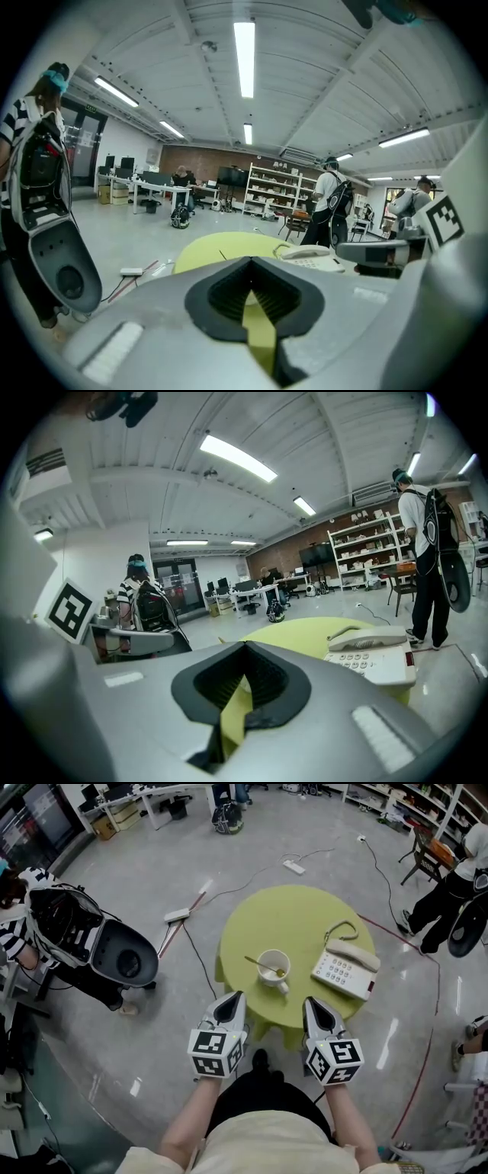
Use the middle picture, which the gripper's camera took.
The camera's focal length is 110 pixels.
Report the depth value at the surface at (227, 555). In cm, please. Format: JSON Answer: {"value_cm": 559}
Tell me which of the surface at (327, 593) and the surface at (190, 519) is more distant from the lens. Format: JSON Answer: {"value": "surface at (327, 593)"}
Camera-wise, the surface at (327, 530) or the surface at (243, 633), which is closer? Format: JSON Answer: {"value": "surface at (243, 633)"}
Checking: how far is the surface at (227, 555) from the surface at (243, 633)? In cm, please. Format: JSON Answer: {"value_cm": 432}
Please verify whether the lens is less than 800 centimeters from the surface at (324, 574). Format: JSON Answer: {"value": true}
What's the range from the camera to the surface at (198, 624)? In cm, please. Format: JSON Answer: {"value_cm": 331}
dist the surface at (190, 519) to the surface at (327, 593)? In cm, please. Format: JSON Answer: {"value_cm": 436}
